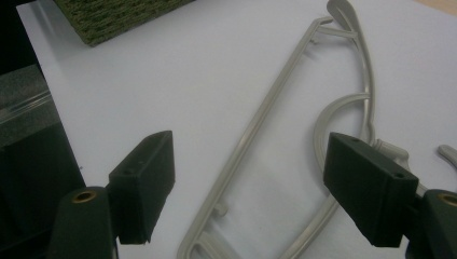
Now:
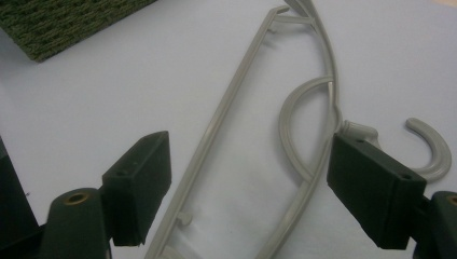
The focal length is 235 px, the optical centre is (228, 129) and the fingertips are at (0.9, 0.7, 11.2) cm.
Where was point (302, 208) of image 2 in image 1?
[329, 216]
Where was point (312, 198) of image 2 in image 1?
[338, 208]
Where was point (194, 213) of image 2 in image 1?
[228, 206]
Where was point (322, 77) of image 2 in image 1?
[359, 93]
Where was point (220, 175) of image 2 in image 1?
[254, 174]
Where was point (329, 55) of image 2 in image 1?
[368, 72]
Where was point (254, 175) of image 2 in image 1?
[286, 179]
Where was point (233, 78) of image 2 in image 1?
[273, 84]
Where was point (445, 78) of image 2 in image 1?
out of view
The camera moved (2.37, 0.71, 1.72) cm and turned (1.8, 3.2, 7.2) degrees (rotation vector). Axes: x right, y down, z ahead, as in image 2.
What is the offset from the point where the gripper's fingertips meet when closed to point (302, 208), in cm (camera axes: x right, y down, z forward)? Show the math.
In image 1: (329, 216)
Lens distortion: small
With the camera's turn undone = (329, 216) rotated by (-1.8, -3.2, -7.2) degrees = (325, 210)
Shift in x = 325 - 302 = 23 px
Pixels from centre = 325 - 228 = 97 px
Depth = (focal length · move right - pixels from centre · move ahead) / shift = (235 · 2.37 - 97 · 1.72) / 23 = (556.95 - 166.84) / 23 = 390.11 / 23 = 17.0 cm
Right of the camera = (x - centre x) · depth / focal length = (302 - 228) · 17.0 / 235 = 5.4 cm
Down from the camera = (y - centre y) · depth / focal length = (208 - 129) · 17.0 / 235 = 5.7 cm
From the fingertips = (right, down, depth) - fingertips = (5.4, 5.7, 17.0) - (0.9, 0.7, 11.2) = (4.5, 5.0, 5.8) cm
Between the fingers? no
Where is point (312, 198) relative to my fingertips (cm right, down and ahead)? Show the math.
In image 1: (338, 208)
Lens distortion: small
With the camera's turn undone = (338, 208) rotated by (-1.8, -3.2, -7.2) degrees = (333, 201)
Shift in x = 333 - 312 = 21 px
Pixels from centre = 333 - 228 = 105 px
Depth = (focal length · move right - pixels from centre · move ahead) / shift = (235 · 2.37 - 105 · 1.72) / 21 = (556.95 - 180.6) / 21 = 376.35 / 21 = 17.9 cm
Right of the camera = (x - centre x) · depth / focal length = (312 - 228) · 17.9 / 235 = 6.4 cm
Down from the camera = (y - centre y) · depth / focal length = (198 - 129) · 17.9 / 235 = 5.3 cm
From the fingertips = (right, down, depth) - fingertips = (6.4, 5.3, 17.9) - (0.9, 0.7, 11.2) = (5.5, 4.6, 6.7) cm
Between the fingers? no
